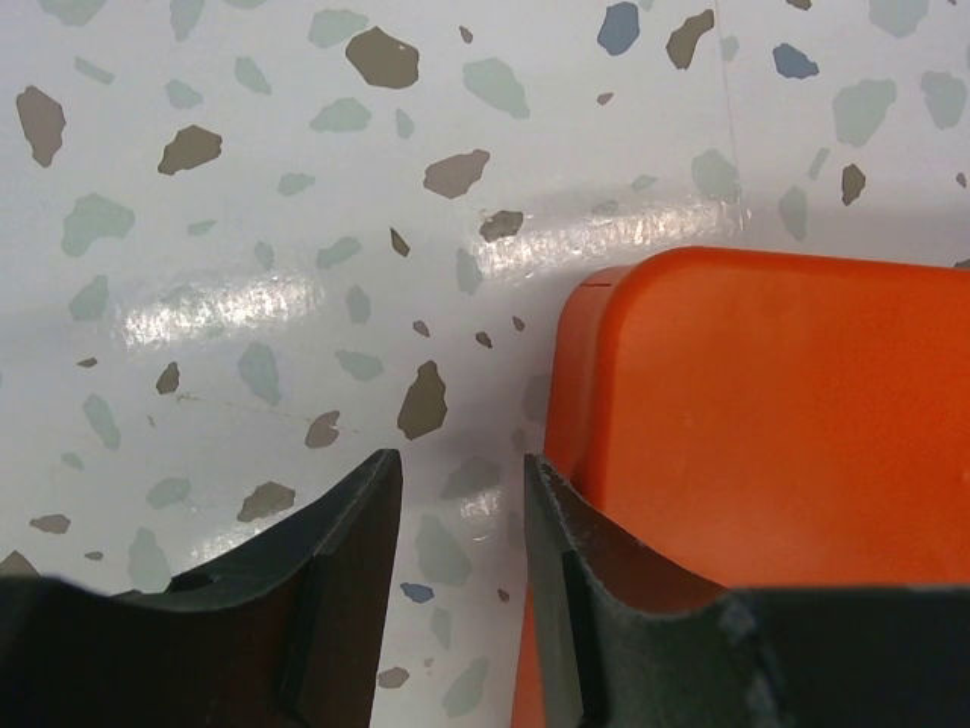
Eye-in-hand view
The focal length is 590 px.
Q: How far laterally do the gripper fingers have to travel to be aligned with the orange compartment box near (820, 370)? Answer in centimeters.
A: right: 8.4 centimetres
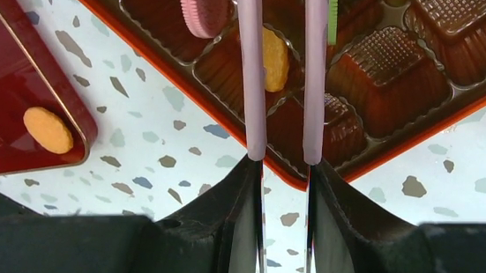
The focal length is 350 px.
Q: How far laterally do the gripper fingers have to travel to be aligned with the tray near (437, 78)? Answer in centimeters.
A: right: 6.5 centimetres
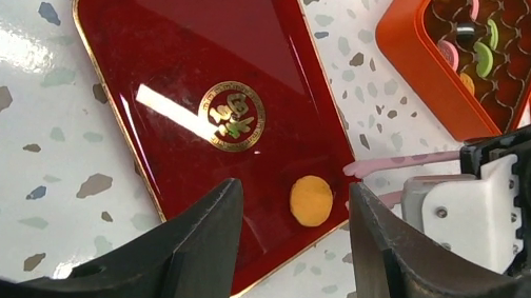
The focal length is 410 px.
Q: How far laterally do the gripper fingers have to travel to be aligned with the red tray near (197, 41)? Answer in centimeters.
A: left: 8.2 centimetres
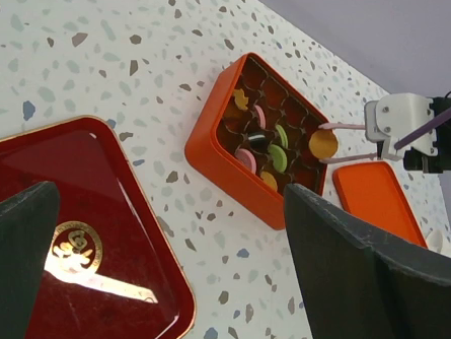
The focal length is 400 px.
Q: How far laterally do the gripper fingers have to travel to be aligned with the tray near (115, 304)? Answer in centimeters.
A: left: 6.4 centimetres
